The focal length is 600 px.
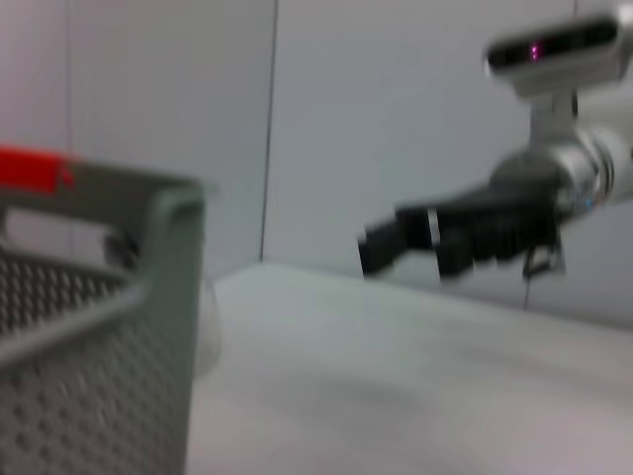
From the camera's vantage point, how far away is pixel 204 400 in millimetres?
498

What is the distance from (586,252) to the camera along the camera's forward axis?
2.607 feet

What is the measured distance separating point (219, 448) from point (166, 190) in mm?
204

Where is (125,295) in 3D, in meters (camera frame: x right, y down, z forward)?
(-0.073, 0.021, 0.240)

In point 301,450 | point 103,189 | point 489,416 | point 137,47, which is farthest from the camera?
point 137,47

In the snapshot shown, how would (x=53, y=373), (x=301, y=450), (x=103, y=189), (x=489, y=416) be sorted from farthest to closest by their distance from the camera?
(x=489, y=416), (x=301, y=450), (x=103, y=189), (x=53, y=373)

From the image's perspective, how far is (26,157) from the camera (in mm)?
378

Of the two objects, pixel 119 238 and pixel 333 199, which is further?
pixel 333 199

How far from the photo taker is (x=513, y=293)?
83.4 cm

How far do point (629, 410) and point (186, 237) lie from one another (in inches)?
18.19

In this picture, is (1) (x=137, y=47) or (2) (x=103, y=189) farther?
(1) (x=137, y=47)

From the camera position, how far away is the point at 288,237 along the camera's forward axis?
3.016 feet

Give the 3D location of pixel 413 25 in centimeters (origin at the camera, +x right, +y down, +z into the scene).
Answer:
(13.6, -28.5, 79.7)

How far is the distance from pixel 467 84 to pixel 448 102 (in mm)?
32

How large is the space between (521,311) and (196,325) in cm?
59.7

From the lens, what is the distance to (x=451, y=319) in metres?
0.746

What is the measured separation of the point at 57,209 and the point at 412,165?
0.556m

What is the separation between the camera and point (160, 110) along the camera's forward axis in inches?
25.90

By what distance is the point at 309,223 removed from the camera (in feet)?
2.964

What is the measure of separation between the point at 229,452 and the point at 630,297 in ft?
1.959

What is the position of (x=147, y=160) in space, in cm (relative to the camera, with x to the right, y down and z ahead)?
(-17.5, -8.8, 65.1)

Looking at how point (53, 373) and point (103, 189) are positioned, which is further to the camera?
point (103, 189)

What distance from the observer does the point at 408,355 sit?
62.4 cm
